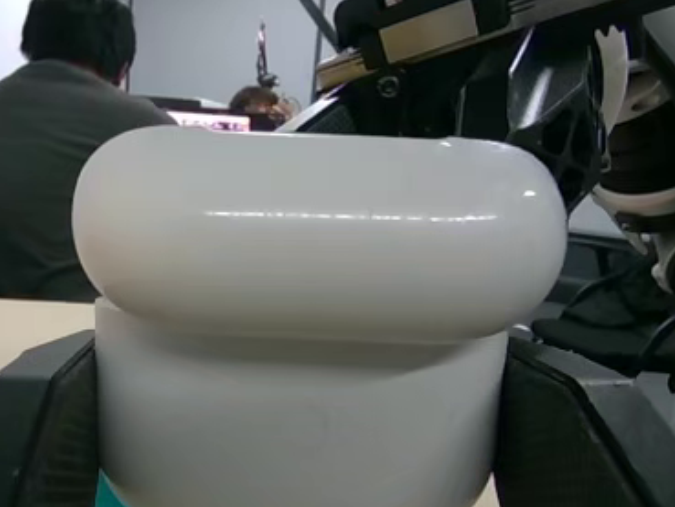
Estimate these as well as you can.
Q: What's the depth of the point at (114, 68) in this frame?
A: 110.7 cm.
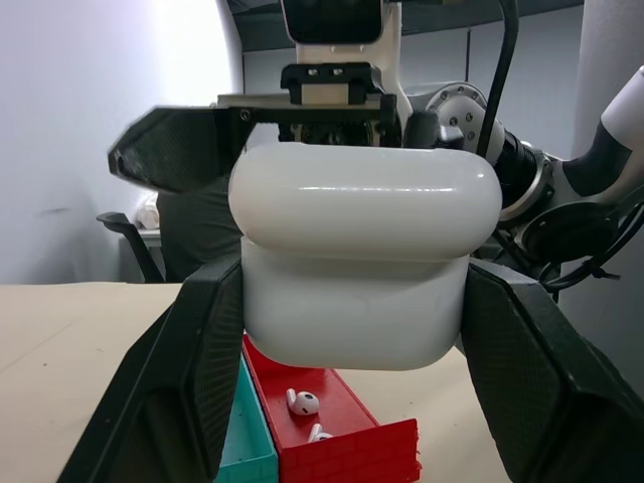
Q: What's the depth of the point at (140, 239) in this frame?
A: 92.7 cm.
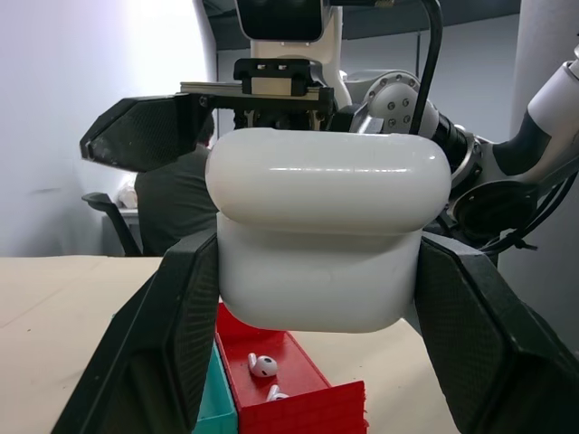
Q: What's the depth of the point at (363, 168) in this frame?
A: 7.5 cm.
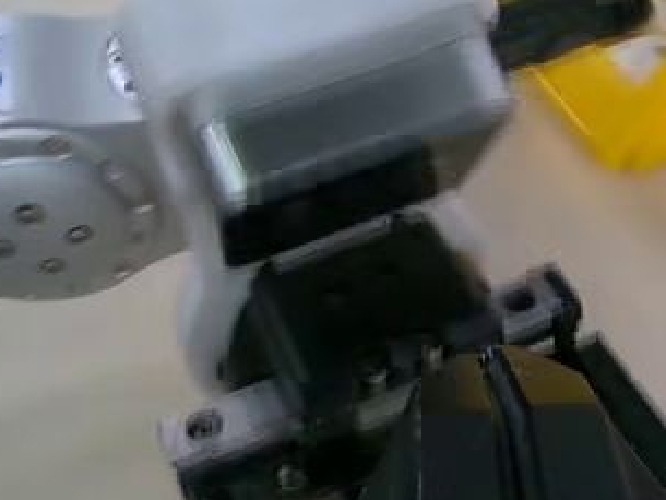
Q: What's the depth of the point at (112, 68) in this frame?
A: 20.5 cm.
